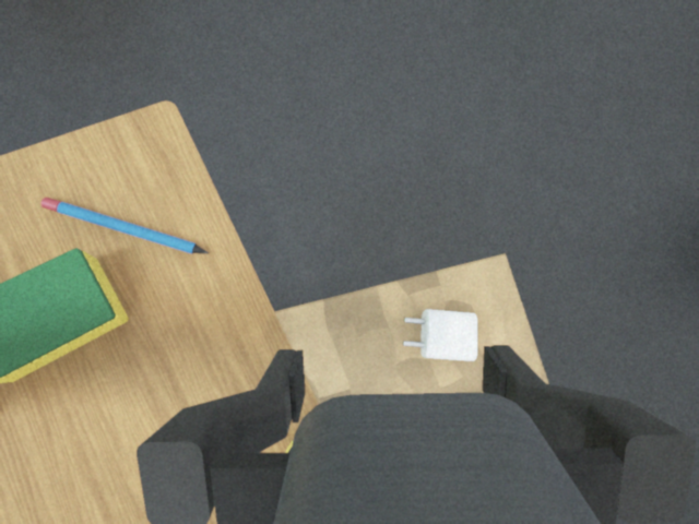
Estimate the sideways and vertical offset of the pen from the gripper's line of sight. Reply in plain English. Relative to where the gripper currently aims, the pen lies 196mm left and 22mm up.
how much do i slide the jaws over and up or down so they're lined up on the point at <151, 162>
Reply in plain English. The horizontal and vertical correction to target the point at <151, 162> is 184mm left and 70mm up.
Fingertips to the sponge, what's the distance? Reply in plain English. From the end effector fingertips to the sponge it is 258mm.
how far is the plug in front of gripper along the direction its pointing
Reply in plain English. The along-axis distance from the fingertips to the plug works out to 191mm.
